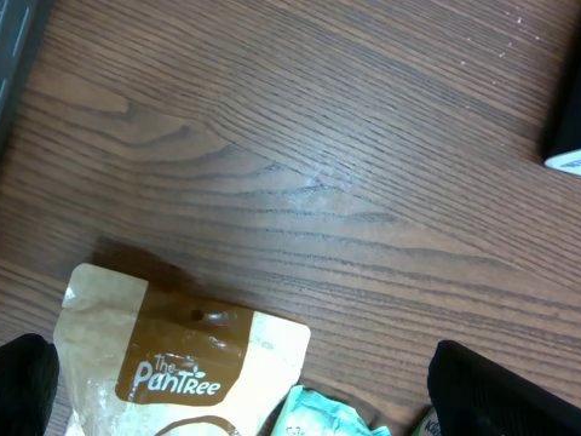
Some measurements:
Which one, up or down in the camera frame, makes the tool point straight at the tan PanTree pouch?
[A] up
[B] down
[B]

How far ahead of your fingertips is the tan PanTree pouch, counting only the way the gripper faces?
[A] 9.6 cm
[B] 3.3 cm
[C] 5.6 cm
[D] 16.4 cm
[A]

The tan PanTree pouch left of the gripper?
[A] Yes
[B] No
[A]

